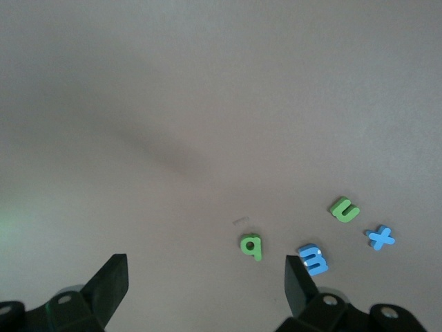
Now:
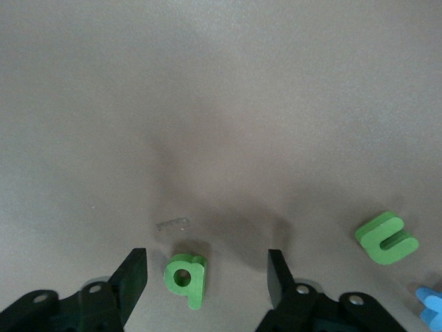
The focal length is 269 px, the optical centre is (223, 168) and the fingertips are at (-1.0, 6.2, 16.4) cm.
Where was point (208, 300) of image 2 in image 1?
[264, 255]
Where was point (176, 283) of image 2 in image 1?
[247, 249]
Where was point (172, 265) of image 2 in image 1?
[244, 240]
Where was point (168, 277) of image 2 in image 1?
[243, 246]
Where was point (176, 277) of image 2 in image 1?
[247, 246]
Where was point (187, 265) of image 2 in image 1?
[251, 239]
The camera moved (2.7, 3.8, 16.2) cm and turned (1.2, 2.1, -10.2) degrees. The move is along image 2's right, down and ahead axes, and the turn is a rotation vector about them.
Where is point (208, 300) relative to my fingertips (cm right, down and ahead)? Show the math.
Match in image 1: (264, 255)
Lens distortion: small
Corrected for the turn = (264, 255) rotated by (-1.2, -2.1, 10.2) degrees = (238, 266)
Shift in y = 266 − 300 = -34 px
Pixels from centre = 266 − 168 = 98 px
Depth = (focal length × move down − pixels from centre × move ahead) ÷ shift = (269 × 3.8 − 98 × 16.2) ÷ (-34) = (1022.2 − 1587.6) ÷ (-34) = -565.4 ÷ (-34) = 16.6 cm
Right of the camera = (x − centre x) × depth ÷ focal length = (208 − 223) × 16.6 ÷ 269 = -0.9 cm
Down from the camera = (y − centre y) × depth ÷ focal length = (300 − 168) × 16.6 ÷ 269 = 8.1 cm
From the fingertips = (right, down, depth) − fingertips = (-0.9, 8.1, 16.6) − (-1.0, 6.2, 16.4) = (0.1, 1.9, 0.2) cm
Between the fingers? no
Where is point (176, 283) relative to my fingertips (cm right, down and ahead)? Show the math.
Match in image 1: (247, 249)
Lens distortion: small
Corrected for the turn = (247, 249) rotated by (-1.2, -2.1, 10.2) degrees = (222, 257)
Shift in x = 222 − 176 = 46 px
Pixels from centre = 222 − 223 = -1 px
Depth = (focal length × move right − pixels from centre × move ahead) ÷ shift = (269 × 2.7 − (-1) × 16.2) ÷ 46 = (726.3 − (-16.2)) ÷ 46 = 742.5 ÷ 46 = 16.1 cm
Right of the camera = (x − centre x) × depth ÷ focal length = (176 − 223) × 16.1 ÷ 269 = -2.8 cm
Down from the camera = (y − centre y) × depth ÷ focal length = (283 − 168) × 16.1 ÷ 269 = 6.9 cm
From the fingertips = (right, down, depth) − fingertips = (-2.8, 6.9, 16.1) − (-1.0, 6.2, 16.4) = (-1.8, 0.7, -0.3) cm
Between the fingers? yes
